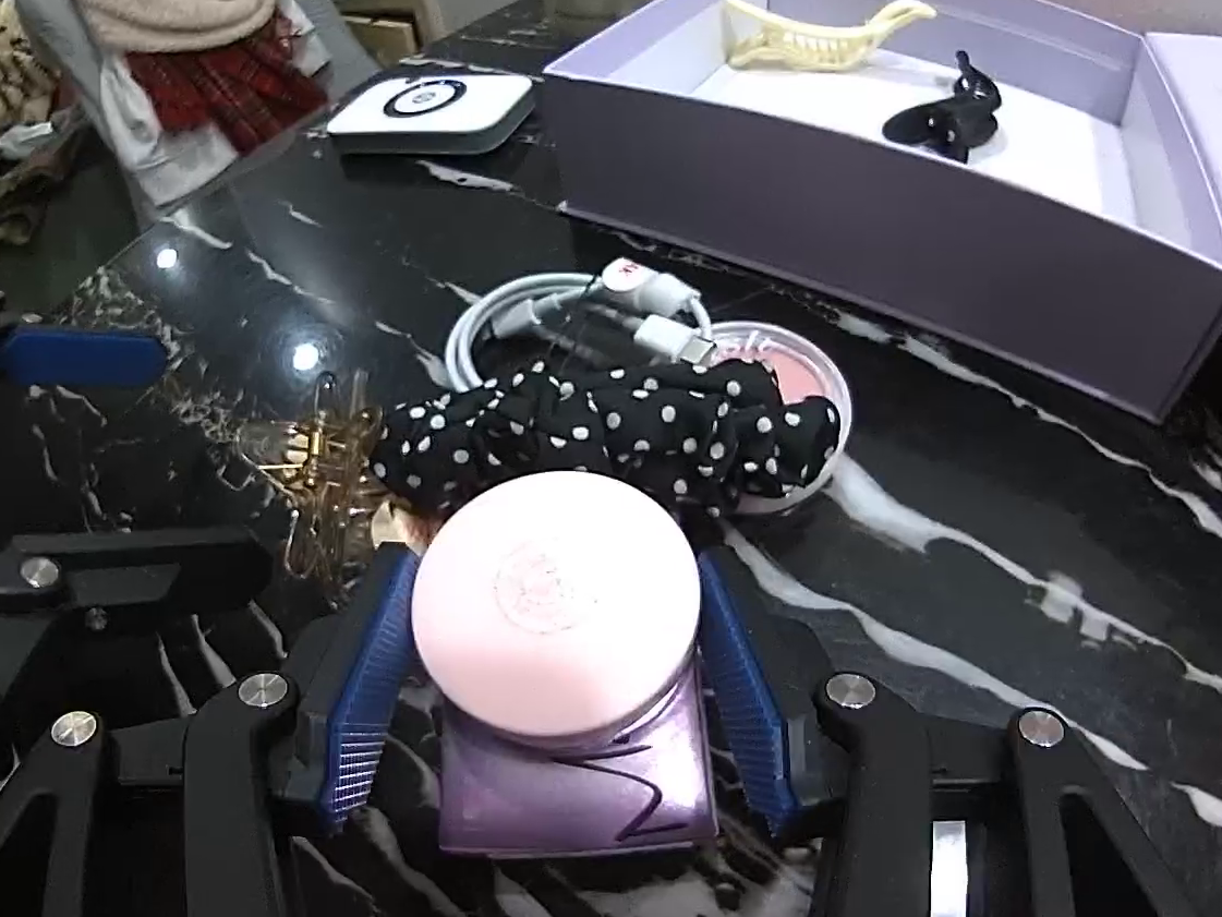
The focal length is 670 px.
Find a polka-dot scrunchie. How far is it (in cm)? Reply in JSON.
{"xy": [605, 434], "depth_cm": 13.0}
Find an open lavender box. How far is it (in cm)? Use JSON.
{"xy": [878, 227], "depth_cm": 17.0}
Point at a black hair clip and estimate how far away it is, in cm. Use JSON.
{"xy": [948, 118], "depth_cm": 22.2}
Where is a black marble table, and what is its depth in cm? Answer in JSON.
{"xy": [1008, 510], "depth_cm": 14.0}
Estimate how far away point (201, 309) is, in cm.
24.8
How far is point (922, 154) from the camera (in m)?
0.15
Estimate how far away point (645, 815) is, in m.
0.10
